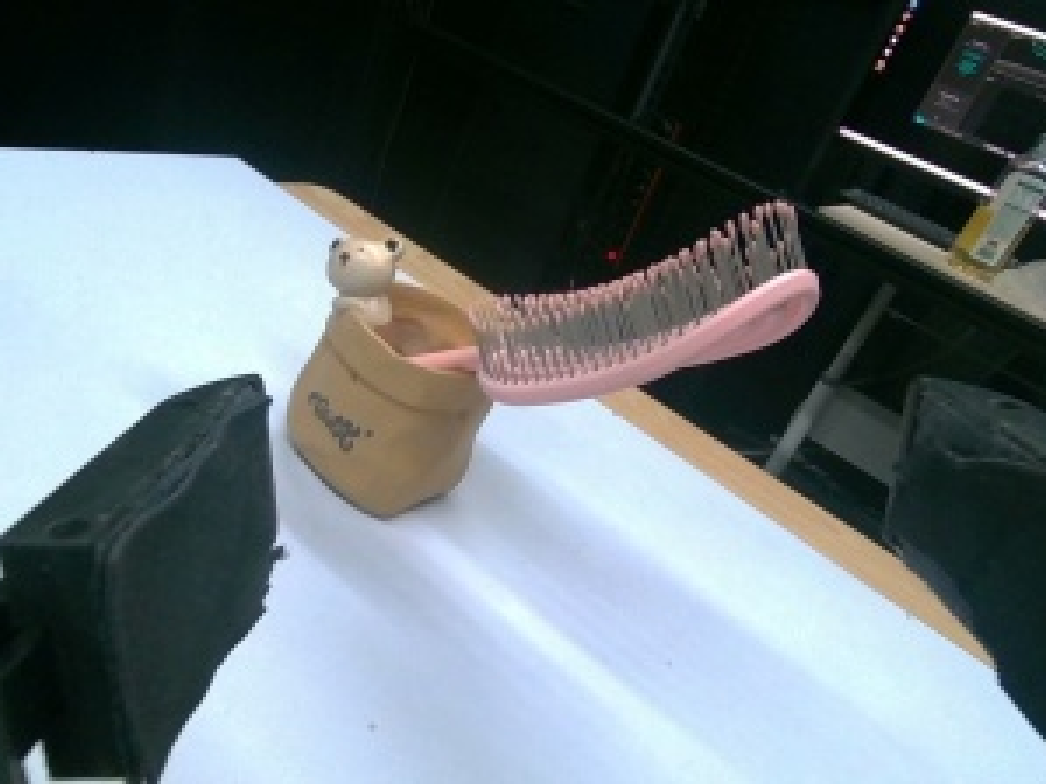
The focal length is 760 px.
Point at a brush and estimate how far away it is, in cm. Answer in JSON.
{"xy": [571, 344], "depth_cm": 23.7}
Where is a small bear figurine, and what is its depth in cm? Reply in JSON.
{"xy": [362, 260], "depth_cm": 30.1}
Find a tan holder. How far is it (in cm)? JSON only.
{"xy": [386, 418], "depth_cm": 30.2}
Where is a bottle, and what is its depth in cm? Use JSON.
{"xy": [998, 222], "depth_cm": 114.5}
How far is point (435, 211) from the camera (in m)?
1.732
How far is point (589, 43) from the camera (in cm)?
156.1
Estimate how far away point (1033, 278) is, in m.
1.125
